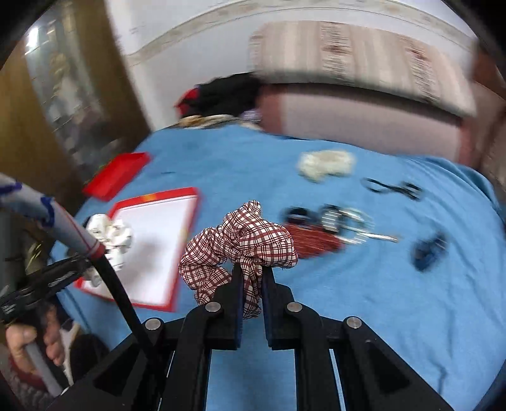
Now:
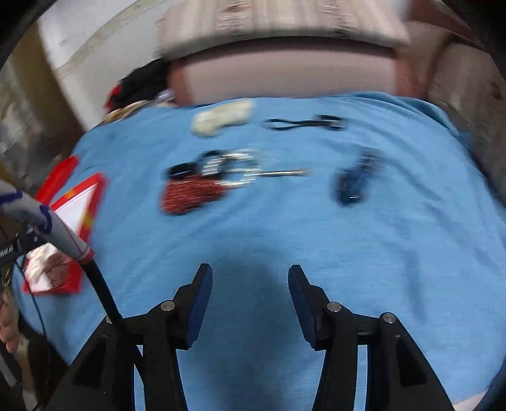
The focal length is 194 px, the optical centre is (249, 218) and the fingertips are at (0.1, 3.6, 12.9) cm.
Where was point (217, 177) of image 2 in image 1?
[336, 232]
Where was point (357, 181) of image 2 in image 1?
[429, 253]
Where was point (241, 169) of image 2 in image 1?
[354, 228]
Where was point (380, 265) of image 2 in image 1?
[434, 317]
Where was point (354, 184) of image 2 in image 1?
[427, 254]
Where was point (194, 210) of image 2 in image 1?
[315, 257]
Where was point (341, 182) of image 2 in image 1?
[418, 252]
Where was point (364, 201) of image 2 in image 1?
[431, 269]
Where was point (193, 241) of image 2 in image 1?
[318, 286]
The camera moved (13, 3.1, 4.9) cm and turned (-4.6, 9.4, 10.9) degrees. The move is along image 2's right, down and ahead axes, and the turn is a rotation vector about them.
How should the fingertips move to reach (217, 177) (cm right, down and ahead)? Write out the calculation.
Same point in image 1: (336, 232)
Lens distortion: too large to triangulate
Estimated depth ~ 24.9 cm
Right of the camera ~ -4.3 cm
Down from the camera ~ -5.3 cm
From the fingertips = (right, down, depth) - fingertips = (-4.3, -5.3, 24.9) - (0.1, 3.6, 12.9) = (-4.4, -8.9, 12.0) cm
Is that point where the fingertips would close? no
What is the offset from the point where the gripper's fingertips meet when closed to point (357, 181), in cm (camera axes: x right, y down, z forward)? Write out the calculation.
Same point in image 1: (429, 253)
Lens distortion: too large to triangulate
Estimated depth ~ 18.7 cm
Right of the camera ~ 11.8 cm
Down from the camera ~ -4.0 cm
From the fingertips = (right, down, depth) - fingertips = (11.8, -4.0, 18.7) - (0.1, 3.6, 12.9) = (11.7, -7.6, 5.8) cm
Is that point where the fingertips would close? no
